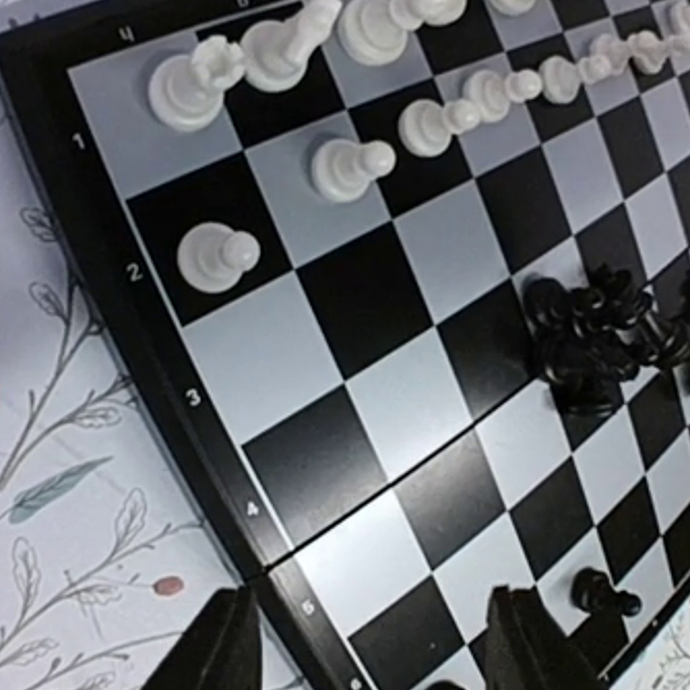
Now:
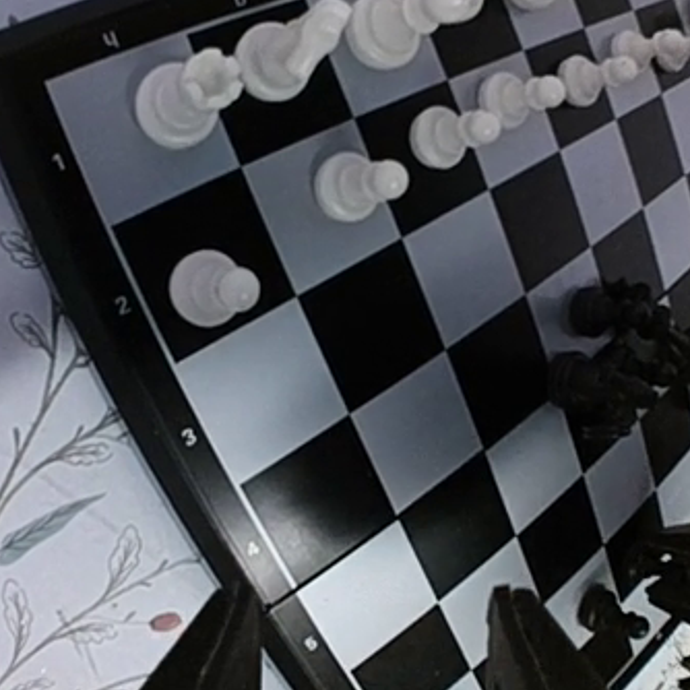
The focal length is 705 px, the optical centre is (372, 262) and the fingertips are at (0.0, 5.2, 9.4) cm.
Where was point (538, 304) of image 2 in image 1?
[522, 287]
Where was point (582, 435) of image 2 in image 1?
[569, 415]
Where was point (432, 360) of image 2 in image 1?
[422, 334]
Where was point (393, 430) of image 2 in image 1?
[386, 400]
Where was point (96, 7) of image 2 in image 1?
[112, 5]
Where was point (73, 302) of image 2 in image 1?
[88, 270]
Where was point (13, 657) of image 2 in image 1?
[20, 616]
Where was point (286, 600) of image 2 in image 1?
[284, 562]
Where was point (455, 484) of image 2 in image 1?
[446, 456]
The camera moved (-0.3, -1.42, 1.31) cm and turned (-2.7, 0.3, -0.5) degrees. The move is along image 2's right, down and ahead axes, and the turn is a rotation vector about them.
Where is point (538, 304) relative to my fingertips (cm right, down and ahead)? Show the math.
In image 1: (522, 287)
Lens distortion: small
Corrected for the turn = (522, 287) rotated by (2.7, -0.3, 0.5) degrees = (518, 255)
Shift in y = 255 - 304 = -49 px
Pixels from centre = 255 - 262 = -7 px
Depth = (focal length * move down - pixels from centre * move ahead) / shift = (705 * (-1.42) - (-7) * 1.31) / (-49) = (-1001.1 - (-9.17)) / (-49) = -991.93 / (-49) = 20.2 cm
Right of the camera = (x - centre x) * depth / focal length = (538 - 372) * 20.2 / 705 = 4.8 cm
Down from the camera = (y - centre y) * depth / focal length = (304 - 262) * 20.2 / 705 = 1.2 cm
From the fingertips = (right, down, depth) - fingertips = (4.8, 1.2, 20.2) - (0.0, 5.2, 9.4) = (4.8, -4.0, 10.8) cm
If I closed now, would that point be between the fingertips? no
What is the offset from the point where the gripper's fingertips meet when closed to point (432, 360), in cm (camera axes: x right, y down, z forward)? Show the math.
In image 1: (422, 334)
Lens distortion: small
Corrected for the turn = (422, 334) rotated by (2.7, -0.3, 0.5) degrees = (418, 301)
Shift in y = 301 - 360 = -59 px
Pixels from centre = 301 - 262 = 39 px
Depth = (focal length * move down - pixels from centre * move ahead) / shift = (705 * (-1.42) - 39 * 1.31) / (-59) = (-1001.1 - 51.09) / (-59) = -1052.19 / (-59) = 17.8 cm
Right of the camera = (x - centre x) * depth / focal length = (432 - 372) * 17.8 / 705 = 1.5 cm
Down from the camera = (y - centre y) * depth / focal length = (360 - 262) * 17.8 / 705 = 2.5 cm
From the fingertips = (right, down, depth) - fingertips = (1.5, 2.5, 17.8) - (0.0, 5.2, 9.4) = (1.5, -2.7, 8.4) cm
If I closed now, would that point be between the fingertips? no
